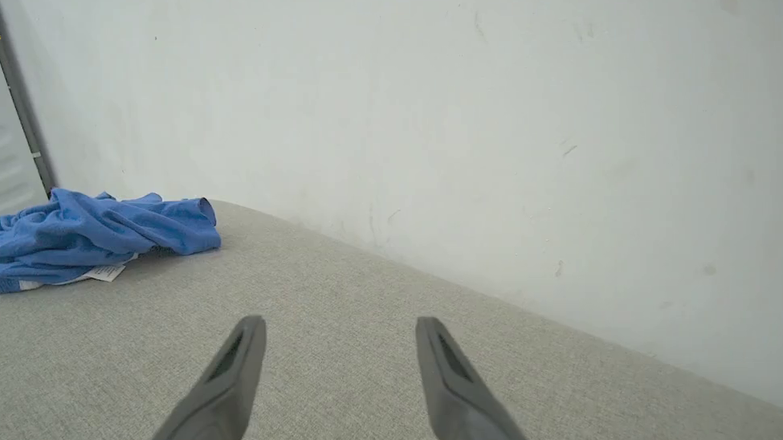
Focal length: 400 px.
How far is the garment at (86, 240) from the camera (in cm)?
35.8
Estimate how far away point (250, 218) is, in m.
0.535
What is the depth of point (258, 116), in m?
0.665
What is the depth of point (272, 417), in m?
0.231
